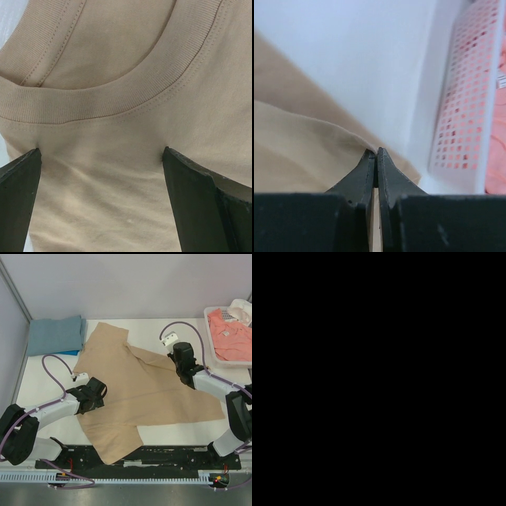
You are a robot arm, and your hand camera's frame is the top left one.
Q1. How far in front of the end effector tip, along its axis, is the ribbed collar at (89, 99)?
A1. Roughly 22 mm ahead of the tips.

Q2. In which direction and by how much should the end effector translate sideways to align with the ribbed collar at (89, 99)?
A2. Should be 8 mm left.

